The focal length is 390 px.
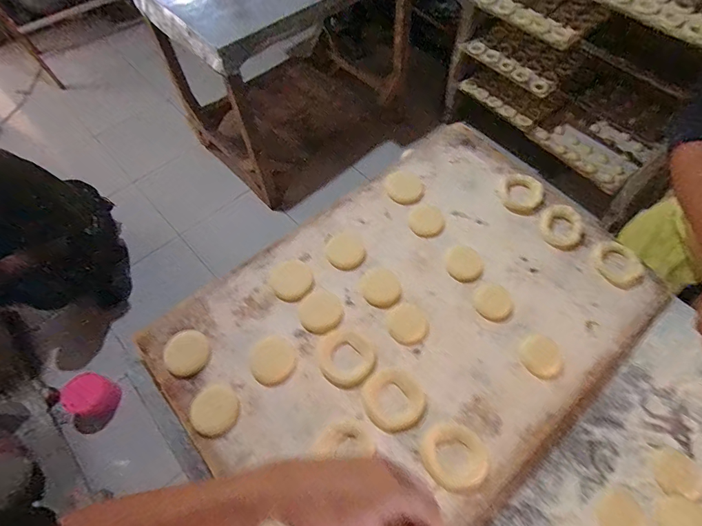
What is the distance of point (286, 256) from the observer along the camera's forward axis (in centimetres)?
57.5

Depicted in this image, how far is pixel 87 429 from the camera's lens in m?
1.369

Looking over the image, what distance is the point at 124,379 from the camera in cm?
144.1

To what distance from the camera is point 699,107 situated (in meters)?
1.427

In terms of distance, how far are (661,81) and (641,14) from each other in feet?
1.888

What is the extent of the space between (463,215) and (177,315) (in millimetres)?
432

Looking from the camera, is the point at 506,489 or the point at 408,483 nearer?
the point at 408,483

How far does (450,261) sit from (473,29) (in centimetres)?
155.7

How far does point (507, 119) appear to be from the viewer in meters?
1.708

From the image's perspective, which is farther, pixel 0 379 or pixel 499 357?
pixel 0 379

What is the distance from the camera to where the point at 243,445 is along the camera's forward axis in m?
0.457

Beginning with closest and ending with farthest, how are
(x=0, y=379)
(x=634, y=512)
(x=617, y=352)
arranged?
(x=634, y=512) < (x=617, y=352) < (x=0, y=379)

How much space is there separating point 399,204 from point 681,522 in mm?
509

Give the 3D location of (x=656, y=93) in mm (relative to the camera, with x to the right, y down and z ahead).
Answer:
(1237, -686, 1510)

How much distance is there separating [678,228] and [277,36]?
4.279 feet

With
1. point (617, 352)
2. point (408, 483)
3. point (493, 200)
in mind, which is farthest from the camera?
point (493, 200)

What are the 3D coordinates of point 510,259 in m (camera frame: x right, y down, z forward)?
(0.231, -0.004, 0.557)

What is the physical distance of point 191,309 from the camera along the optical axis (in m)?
0.548

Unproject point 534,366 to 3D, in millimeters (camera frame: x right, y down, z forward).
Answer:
(233, 131, 482)

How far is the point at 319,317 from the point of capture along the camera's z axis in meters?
0.525

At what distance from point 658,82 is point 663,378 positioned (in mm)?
1569

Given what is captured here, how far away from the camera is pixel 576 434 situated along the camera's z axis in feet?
1.522

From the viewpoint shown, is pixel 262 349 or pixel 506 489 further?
pixel 262 349
